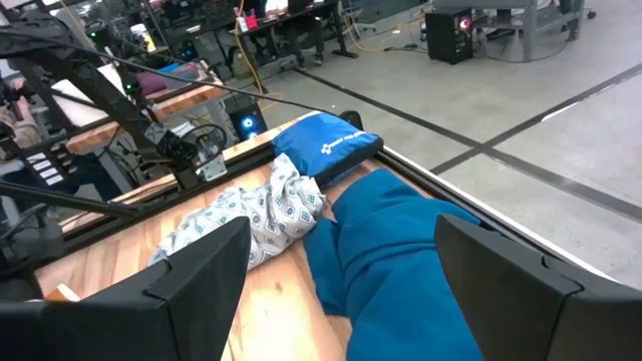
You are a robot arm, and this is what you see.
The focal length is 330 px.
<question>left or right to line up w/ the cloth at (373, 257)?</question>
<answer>Right.</answer>
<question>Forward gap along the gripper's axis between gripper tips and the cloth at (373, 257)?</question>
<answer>0.211 metres.</answer>
